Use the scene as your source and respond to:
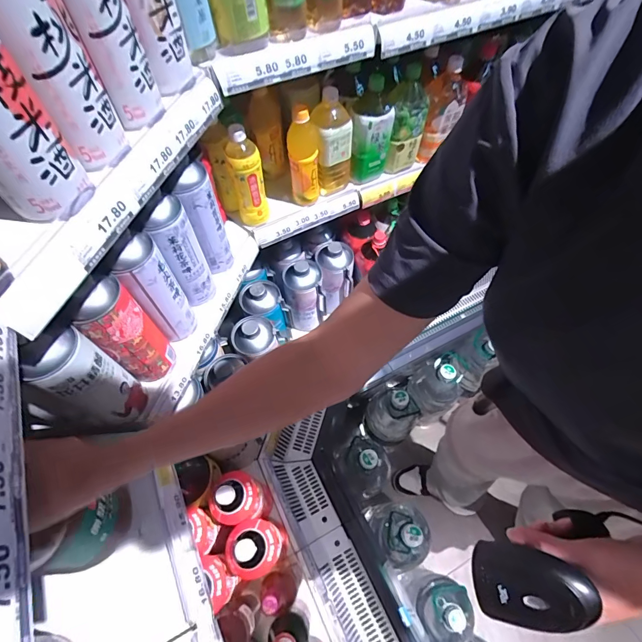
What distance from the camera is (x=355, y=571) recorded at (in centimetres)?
91.8

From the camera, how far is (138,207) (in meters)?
0.42

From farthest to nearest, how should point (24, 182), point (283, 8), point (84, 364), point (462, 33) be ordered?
point (462, 33)
point (283, 8)
point (84, 364)
point (24, 182)

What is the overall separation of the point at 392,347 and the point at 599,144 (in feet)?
0.67

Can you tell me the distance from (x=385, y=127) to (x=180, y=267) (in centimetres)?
51.4

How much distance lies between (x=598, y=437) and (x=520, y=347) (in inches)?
5.18

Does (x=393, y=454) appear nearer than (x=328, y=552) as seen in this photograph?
No

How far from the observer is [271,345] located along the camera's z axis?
2.891 feet

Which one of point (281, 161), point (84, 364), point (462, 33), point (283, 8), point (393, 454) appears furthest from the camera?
point (393, 454)

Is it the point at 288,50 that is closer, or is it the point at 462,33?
the point at 288,50

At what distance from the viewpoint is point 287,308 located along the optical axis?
3.131ft

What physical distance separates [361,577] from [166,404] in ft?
2.30

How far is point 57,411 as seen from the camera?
522 millimetres

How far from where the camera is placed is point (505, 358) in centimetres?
38.6

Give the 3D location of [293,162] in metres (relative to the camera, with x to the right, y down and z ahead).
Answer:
(-0.055, -0.322, 0.723)

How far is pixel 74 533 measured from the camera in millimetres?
386

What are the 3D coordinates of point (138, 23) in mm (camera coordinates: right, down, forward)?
(-196, -320, 384)

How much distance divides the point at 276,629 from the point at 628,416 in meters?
0.67

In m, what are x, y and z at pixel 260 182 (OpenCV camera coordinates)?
(-0.121, -0.276, 0.711)

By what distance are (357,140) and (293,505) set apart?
92.9cm

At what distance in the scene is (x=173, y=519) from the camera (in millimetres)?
515

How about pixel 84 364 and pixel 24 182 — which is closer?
pixel 24 182

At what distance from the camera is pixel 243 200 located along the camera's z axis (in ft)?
2.42
